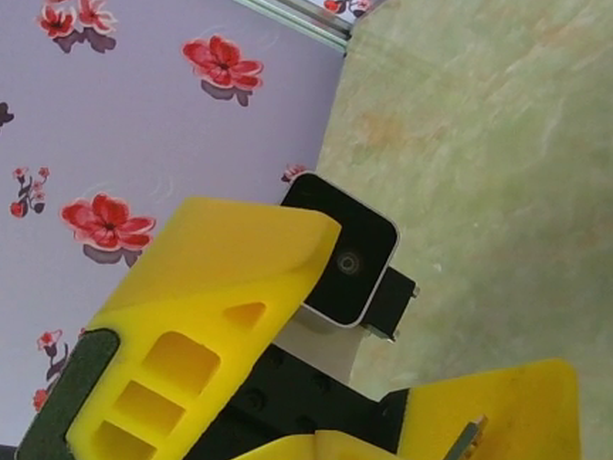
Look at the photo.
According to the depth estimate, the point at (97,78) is 0.720 meters from the camera.
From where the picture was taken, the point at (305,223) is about 0.096 meters away.
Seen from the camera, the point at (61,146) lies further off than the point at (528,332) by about 0.372 meters.
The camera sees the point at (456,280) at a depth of 0.402 meters.
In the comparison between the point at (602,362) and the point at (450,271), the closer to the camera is the point at (602,362).
